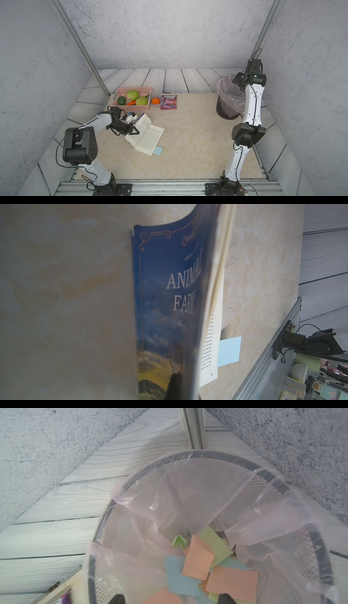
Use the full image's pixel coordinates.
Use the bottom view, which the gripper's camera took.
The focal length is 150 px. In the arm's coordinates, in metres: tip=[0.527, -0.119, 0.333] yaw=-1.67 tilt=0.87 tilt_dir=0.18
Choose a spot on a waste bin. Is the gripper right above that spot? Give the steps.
Waste bin: at (319, 545)
Where the gripper would land: (205, 578)
Gap right in the picture ≈ 0.109 m
Gap up in the picture ≈ 0.032 m
Picture right, in the arm's axes = (cos(yaw), sin(yaw)) = (cos(-1.67), sin(-1.67)) = (-0.099, -0.995)
Picture up, in the arm's axes = (-sin(yaw), cos(yaw)) = (0.995, -0.099)
Move = gap right × picture right + gap up × picture up = 0.109 × (-0.099, -0.995) + 0.032 × (0.995, -0.099) = (0.021, -0.112) m
Goal = tip + move = (0.527, -0.119) + (0.021, -0.112) = (0.548, -0.231) m
Length of the move = √(0.021² + (-0.112)²) = 0.114 m
Lined up (within 0.02 m)? 0.114 ≥ 0.02, so no
